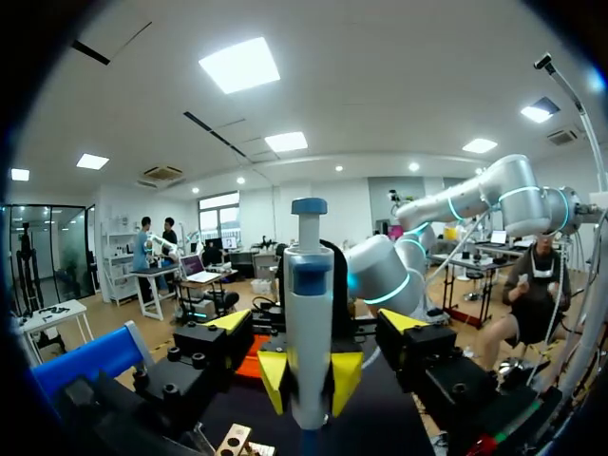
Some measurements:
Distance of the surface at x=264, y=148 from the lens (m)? Approximately 3.20 m.
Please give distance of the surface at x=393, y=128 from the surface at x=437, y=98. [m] Approximately 1.03 m.
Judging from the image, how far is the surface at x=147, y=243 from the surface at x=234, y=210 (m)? Approximately 3.56 m.
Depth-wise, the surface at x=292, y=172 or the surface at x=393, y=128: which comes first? The surface at x=393, y=128.
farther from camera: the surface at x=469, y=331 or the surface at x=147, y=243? The surface at x=147, y=243.
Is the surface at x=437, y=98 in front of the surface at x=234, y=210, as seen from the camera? Yes.
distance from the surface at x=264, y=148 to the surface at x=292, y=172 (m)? Approximately 1.34 m.
